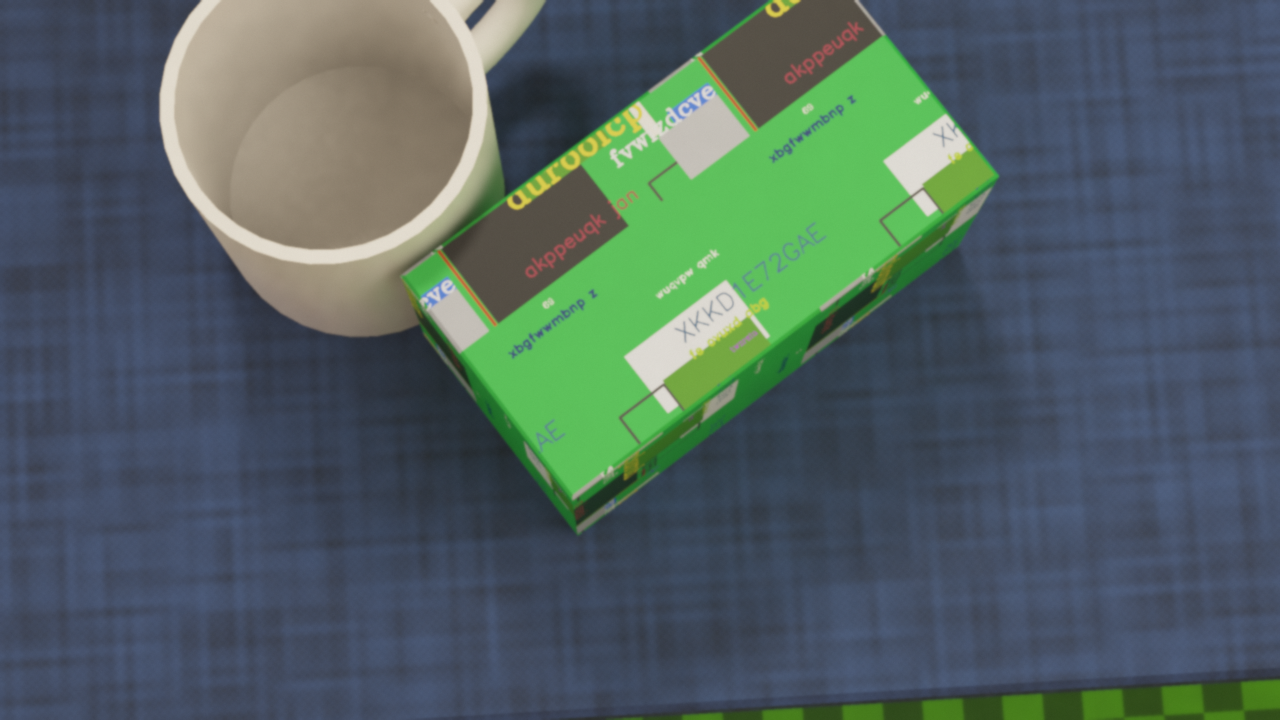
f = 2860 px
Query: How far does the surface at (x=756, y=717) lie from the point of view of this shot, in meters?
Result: 1.611
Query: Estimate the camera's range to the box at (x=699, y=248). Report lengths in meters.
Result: 0.636
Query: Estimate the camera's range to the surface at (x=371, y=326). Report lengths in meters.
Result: 0.700
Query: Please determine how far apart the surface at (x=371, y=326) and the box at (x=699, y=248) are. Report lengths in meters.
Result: 0.103
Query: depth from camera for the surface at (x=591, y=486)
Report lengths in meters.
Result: 0.630
